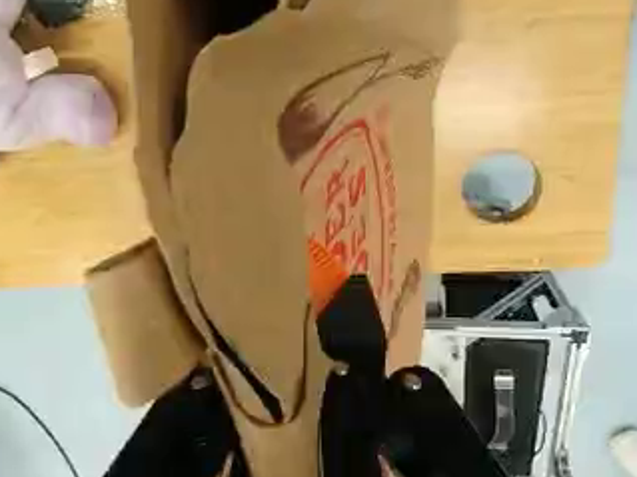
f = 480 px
Depth to point (0, 46), please.
Answer: about 0.407 m
What distance separates point (568, 278) from the camera?
Answer: about 1.309 m
Which of these two is further from the camera: point (458, 244), point (464, 434)?
Answer: point (458, 244)
